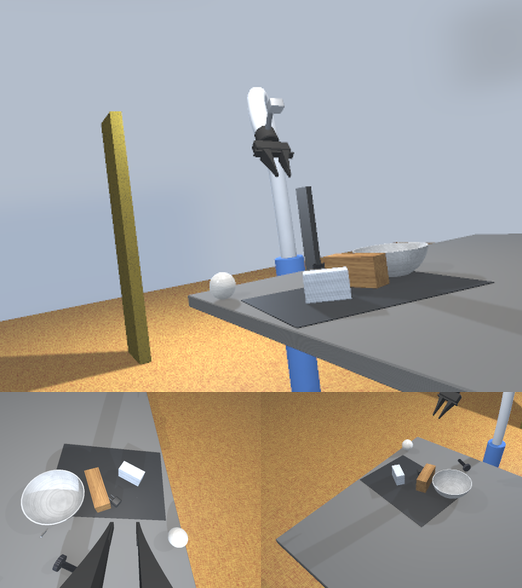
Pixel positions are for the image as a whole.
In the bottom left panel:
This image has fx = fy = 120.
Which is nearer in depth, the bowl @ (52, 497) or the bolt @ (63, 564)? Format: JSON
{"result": "bolt"}
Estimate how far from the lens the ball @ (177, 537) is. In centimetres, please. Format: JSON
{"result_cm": 34.0}
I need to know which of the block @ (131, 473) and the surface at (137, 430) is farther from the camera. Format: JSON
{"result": "surface at (137, 430)"}
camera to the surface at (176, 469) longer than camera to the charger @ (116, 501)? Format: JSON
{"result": true}
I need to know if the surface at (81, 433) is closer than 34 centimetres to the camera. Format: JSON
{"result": false}
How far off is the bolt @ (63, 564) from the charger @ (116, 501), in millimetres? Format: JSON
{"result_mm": 213}
